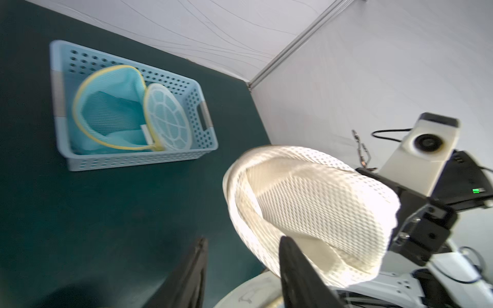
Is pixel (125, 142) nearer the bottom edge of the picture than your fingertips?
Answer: No
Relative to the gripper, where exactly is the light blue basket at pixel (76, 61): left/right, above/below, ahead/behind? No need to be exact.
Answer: Left 317 mm / up 79 mm / forward 299 mm
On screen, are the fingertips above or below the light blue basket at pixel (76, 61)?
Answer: Below
